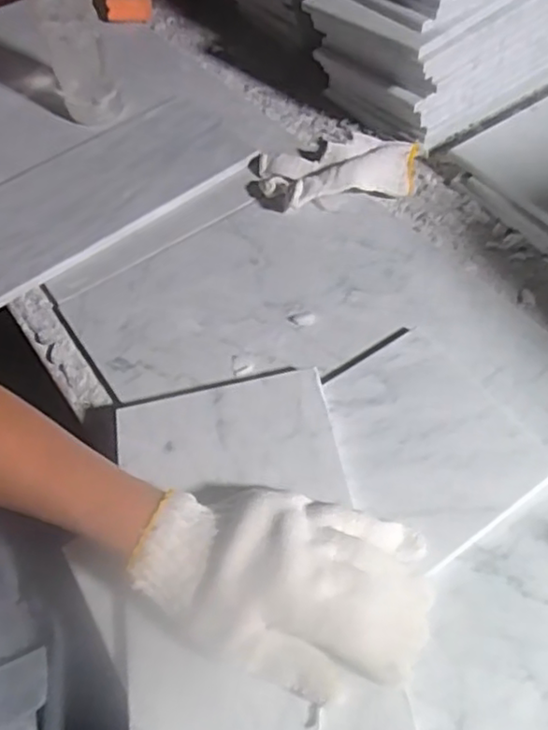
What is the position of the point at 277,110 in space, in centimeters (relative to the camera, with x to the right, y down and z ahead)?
(0.4, -30.3, 74.1)

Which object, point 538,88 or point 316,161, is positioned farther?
point 538,88

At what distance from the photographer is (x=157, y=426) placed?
471 mm

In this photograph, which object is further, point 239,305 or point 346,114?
point 346,114

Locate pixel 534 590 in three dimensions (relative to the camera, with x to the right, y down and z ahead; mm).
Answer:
(162, 139, 401)

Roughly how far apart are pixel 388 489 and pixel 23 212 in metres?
0.47

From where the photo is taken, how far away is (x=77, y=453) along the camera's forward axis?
1.286ft

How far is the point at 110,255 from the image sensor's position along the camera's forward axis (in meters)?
0.61

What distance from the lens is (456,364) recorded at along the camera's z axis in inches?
19.45

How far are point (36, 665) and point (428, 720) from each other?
0.24 metres

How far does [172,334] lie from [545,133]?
16.89 inches

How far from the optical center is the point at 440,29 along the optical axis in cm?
57.9

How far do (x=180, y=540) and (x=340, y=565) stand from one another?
0.302ft

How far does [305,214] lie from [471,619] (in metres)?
0.38

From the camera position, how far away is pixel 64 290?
1.932 ft

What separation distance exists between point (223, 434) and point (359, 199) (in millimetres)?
292

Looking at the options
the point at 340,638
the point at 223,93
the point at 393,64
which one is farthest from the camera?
the point at 223,93

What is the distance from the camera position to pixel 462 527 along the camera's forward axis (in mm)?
417

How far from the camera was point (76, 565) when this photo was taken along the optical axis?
0.42 meters

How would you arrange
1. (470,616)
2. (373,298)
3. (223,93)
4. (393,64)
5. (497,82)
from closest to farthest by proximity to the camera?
(470,616) < (373,298) < (393,64) < (497,82) < (223,93)

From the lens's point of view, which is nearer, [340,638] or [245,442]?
[340,638]

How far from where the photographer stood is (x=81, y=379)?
0.54 metres

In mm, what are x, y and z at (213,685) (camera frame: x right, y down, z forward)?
(-33, 177, 371)
